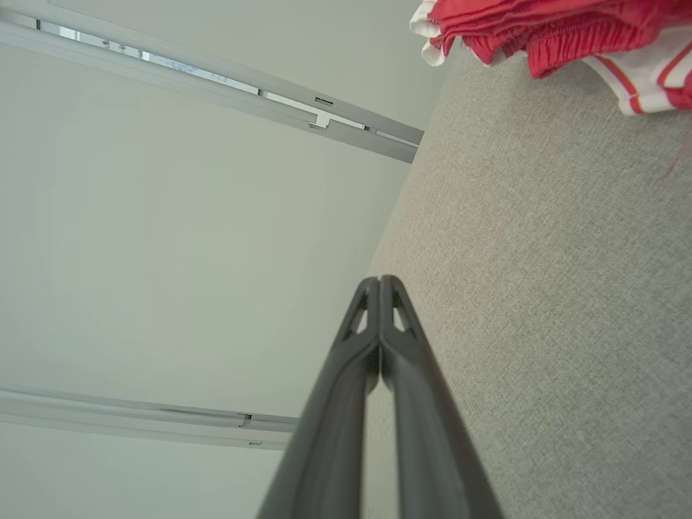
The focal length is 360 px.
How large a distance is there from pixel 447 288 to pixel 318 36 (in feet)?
1.890

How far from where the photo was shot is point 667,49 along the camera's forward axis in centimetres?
13.4

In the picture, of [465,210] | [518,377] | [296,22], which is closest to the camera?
[518,377]

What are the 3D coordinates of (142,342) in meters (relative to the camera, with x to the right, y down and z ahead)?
(-0.542, 0.221, 0.976)

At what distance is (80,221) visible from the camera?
0.775 meters

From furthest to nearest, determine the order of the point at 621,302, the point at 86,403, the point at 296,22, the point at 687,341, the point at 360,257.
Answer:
the point at 86,403 → the point at 360,257 → the point at 296,22 → the point at 621,302 → the point at 687,341

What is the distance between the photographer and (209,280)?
889 mm

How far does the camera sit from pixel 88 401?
108.5cm

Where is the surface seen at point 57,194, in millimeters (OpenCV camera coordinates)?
(-585, -132, 739)

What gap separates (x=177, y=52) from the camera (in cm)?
61.9

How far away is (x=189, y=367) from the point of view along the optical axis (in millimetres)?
1049

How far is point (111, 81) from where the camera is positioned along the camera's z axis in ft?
2.089

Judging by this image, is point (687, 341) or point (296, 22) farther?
point (296, 22)

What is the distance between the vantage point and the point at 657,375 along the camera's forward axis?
0.433 ft

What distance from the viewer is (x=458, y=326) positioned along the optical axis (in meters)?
0.257

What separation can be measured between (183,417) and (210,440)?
4.79 inches

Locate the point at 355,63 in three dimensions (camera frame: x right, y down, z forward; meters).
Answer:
(0.017, -0.372, 0.672)

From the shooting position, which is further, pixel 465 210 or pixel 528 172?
pixel 465 210

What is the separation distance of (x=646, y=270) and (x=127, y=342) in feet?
3.643

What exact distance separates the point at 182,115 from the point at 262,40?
203 millimetres

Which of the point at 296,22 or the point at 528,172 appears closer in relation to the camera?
the point at 528,172

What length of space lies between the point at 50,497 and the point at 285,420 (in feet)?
2.451

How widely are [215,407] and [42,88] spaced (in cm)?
94.4
